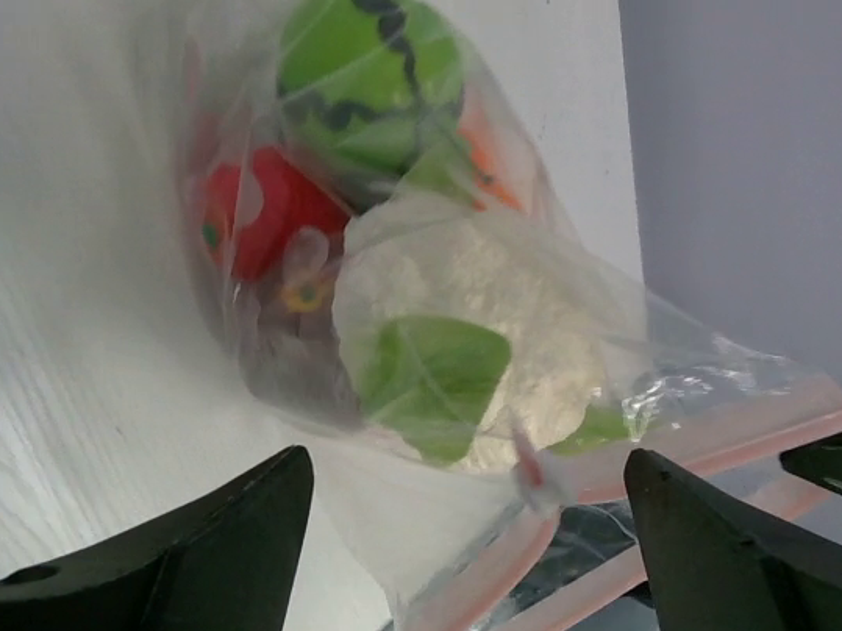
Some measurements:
Should the hand be moved left or right to match up with the green ball? -> left
Forward distance along the gripper's axis, fingertips to the green ball? -> 17 cm
